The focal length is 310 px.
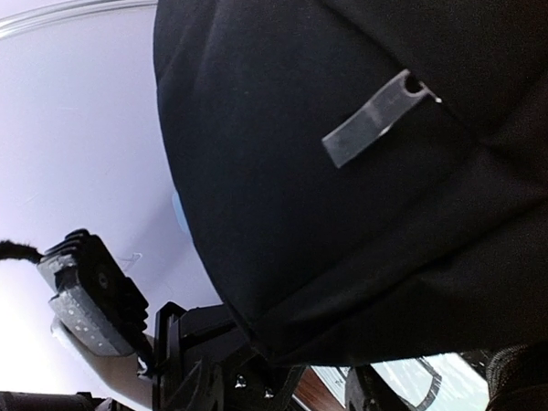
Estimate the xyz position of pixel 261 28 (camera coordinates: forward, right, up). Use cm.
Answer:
(9.7, -0.4, 6.2)

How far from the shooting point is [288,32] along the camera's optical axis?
88 millimetres

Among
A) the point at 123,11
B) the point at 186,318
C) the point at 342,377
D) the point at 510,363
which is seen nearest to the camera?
the point at 510,363

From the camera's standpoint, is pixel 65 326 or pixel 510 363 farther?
pixel 65 326

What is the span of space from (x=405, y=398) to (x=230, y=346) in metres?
0.116

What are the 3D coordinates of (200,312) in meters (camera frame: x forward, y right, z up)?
(0.156, -0.039, -0.057)

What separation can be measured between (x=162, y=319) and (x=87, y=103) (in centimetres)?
49.4

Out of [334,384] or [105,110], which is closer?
[334,384]

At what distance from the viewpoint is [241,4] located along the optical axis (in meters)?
0.103

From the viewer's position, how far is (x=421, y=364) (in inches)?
5.38

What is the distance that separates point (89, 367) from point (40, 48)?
63.1 centimetres

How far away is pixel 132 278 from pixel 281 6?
0.540m

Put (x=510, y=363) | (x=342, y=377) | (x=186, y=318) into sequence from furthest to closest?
(x=342, y=377)
(x=186, y=318)
(x=510, y=363)

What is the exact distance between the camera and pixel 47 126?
17.71 inches

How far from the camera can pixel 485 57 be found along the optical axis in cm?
4.7

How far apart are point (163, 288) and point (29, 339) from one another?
29.9 cm

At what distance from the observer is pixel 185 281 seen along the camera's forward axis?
0.556 metres

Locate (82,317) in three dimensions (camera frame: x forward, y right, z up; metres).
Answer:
(0.096, -0.072, -0.042)

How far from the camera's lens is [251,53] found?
102mm

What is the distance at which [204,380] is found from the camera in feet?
0.257

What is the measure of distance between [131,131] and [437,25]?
565 millimetres

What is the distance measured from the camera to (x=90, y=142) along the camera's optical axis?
48.9 centimetres

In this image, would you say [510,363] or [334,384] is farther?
[334,384]
